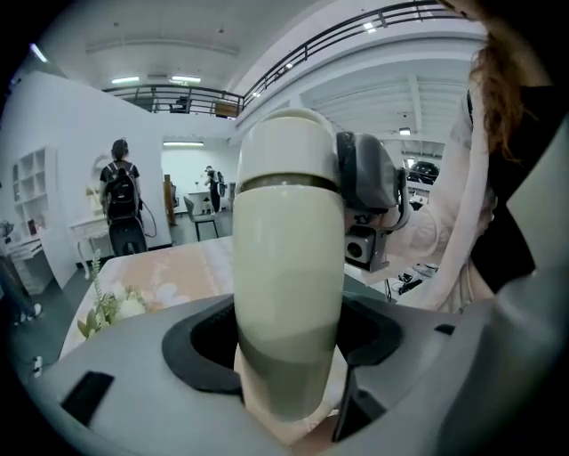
Question: Check if the lid at (x=289, y=148) is closer to camera than point (x=214, y=276).
Answer: Yes

Question: Tell me: point (x=213, y=287) or point (x=182, y=314), which is nearer the camera?
Answer: When point (x=213, y=287) and point (x=182, y=314) are compared by distance to the camera, the closer is point (x=182, y=314).

Question: Tell me the distance between the camera and point (x=251, y=114).
Answer: The camera is separated from point (x=251, y=114) by 248 centimetres.

Question: Point (x=244, y=115) vs point (x=282, y=307), which is nearer the lens?
Answer: In the depth comparison of point (x=244, y=115) and point (x=282, y=307), the closer one is point (x=282, y=307).

